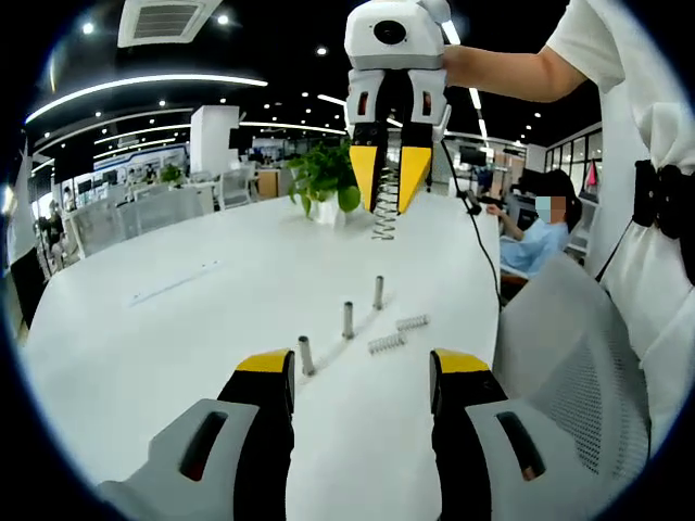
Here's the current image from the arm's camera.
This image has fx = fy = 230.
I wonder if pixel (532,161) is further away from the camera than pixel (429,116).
yes
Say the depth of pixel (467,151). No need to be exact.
154 inches
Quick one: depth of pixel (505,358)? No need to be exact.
10 inches
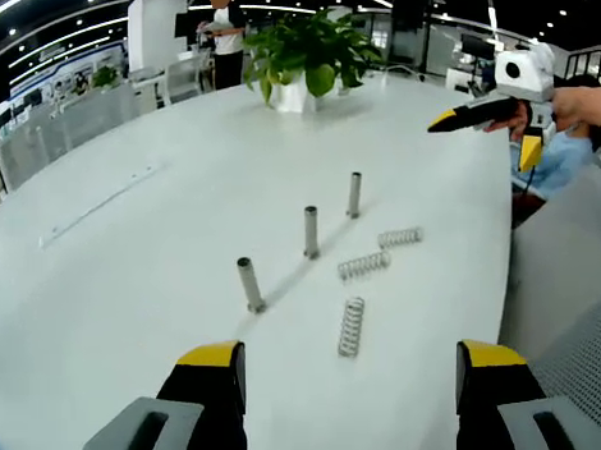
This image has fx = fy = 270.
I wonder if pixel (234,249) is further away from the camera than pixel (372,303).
yes
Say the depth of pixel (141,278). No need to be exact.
10 inches
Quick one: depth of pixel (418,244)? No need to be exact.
11 inches
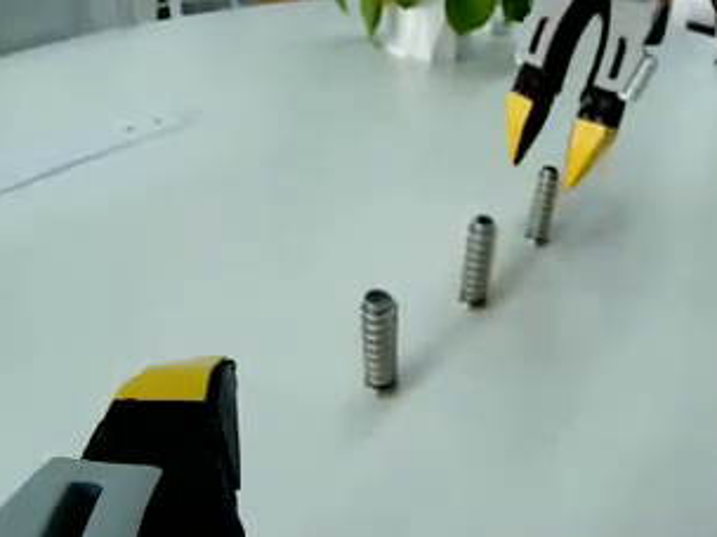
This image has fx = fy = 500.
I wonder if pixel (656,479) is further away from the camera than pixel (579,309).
no
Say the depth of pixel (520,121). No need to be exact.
12 inches
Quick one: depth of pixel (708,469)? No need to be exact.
7 inches
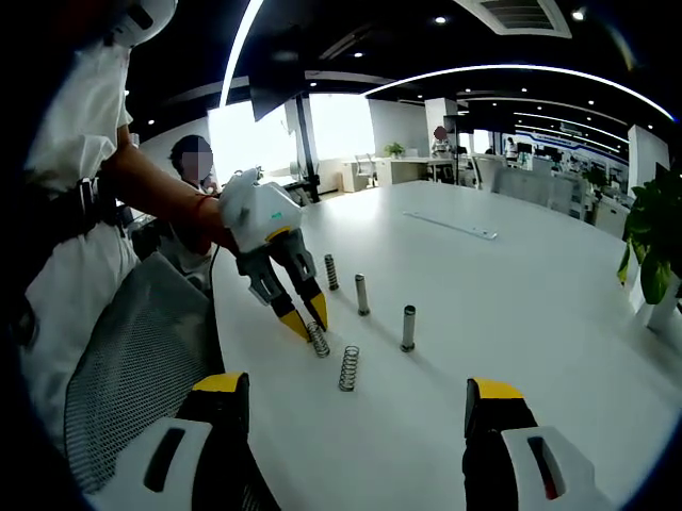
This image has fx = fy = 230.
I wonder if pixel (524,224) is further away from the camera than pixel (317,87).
no
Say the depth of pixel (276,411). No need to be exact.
7 inches
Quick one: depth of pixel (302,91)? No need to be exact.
27 inches
